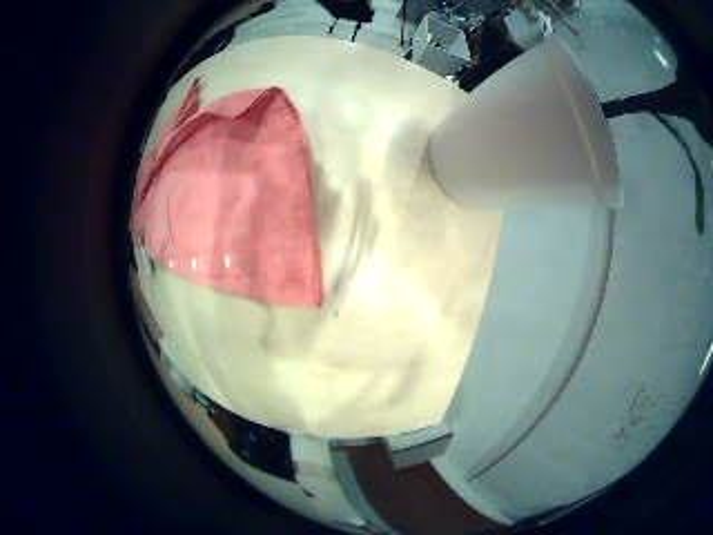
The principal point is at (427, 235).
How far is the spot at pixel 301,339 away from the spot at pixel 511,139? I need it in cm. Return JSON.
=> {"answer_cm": 33.1}
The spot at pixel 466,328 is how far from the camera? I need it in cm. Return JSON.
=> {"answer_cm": 29.1}
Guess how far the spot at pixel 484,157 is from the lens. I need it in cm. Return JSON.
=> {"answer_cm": 15.1}
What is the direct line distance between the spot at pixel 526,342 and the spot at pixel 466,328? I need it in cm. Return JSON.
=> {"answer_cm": 53.0}
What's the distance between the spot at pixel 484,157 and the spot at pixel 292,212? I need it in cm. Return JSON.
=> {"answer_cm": 21.1}
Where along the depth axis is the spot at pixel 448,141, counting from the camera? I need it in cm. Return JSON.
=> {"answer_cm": 18.3}
